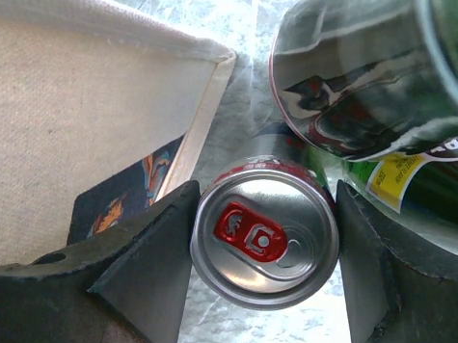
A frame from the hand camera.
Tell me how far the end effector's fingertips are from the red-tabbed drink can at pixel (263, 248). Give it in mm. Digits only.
30
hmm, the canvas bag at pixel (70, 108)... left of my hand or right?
left
